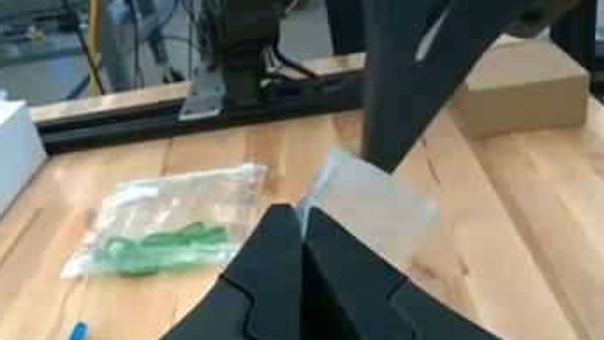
Taking depth into account, the point at <448, 96> and the point at <0, 333> are 406 mm apart.
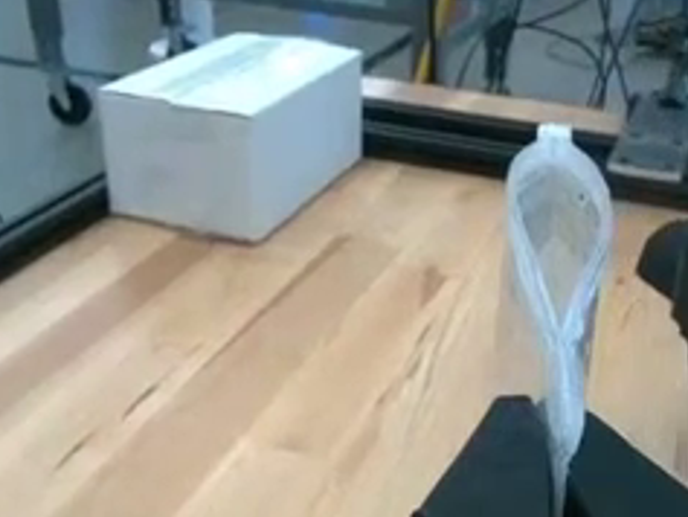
Taking depth into account, the point at <341, 24> and the point at <1, 309> are 3071 mm apart.
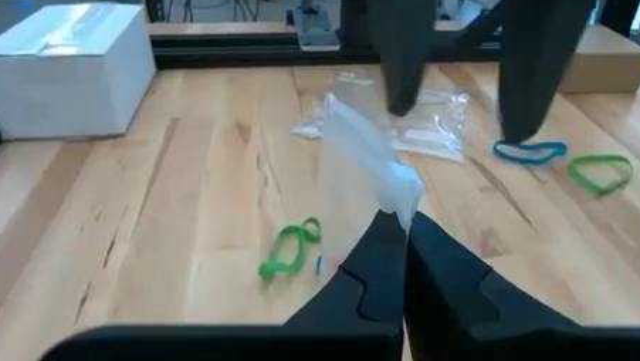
Taking depth into account, the point at <287, 101> and the point at <534, 240> are 293 mm apart.
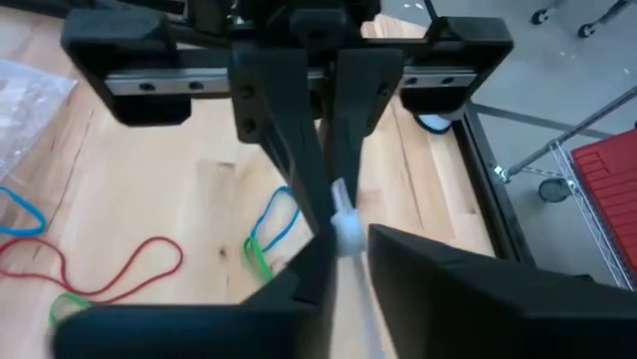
Taking depth into account, the point at <435, 161> and the point at <39, 293> are 437 mm apart.
